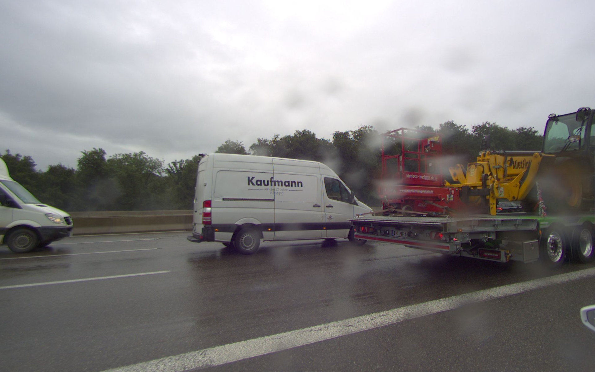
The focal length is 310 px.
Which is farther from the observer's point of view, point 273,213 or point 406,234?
point 273,213

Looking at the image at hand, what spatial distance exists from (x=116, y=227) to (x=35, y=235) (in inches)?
268

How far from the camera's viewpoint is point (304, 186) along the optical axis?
892 cm

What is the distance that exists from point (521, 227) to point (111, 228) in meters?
17.0

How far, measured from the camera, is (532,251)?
596 cm

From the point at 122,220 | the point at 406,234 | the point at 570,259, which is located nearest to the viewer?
the point at 406,234

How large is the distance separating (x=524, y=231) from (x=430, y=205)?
1.74m

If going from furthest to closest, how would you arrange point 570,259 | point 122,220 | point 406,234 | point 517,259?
1. point 122,220
2. point 570,259
3. point 517,259
4. point 406,234

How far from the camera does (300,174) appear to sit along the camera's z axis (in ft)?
29.3

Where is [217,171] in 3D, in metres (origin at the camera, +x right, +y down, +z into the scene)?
(-2.13, -0.42, 7.87)

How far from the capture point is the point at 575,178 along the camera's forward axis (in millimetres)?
7366

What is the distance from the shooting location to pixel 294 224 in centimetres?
868

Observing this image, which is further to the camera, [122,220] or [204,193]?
[122,220]

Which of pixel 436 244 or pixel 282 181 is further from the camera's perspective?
pixel 282 181

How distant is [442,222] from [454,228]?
13.4 inches

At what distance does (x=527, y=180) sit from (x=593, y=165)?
2.48m

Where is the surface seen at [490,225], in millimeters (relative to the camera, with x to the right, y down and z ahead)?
(3413, 647, 5461)

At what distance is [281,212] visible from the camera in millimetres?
8475

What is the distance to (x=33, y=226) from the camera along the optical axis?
902cm

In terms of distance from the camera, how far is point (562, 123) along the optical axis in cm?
863

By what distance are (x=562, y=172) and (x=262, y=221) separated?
717 cm

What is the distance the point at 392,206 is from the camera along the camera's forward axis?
6.48 metres

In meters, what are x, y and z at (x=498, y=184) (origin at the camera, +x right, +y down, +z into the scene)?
(4.70, -0.08, 7.22)
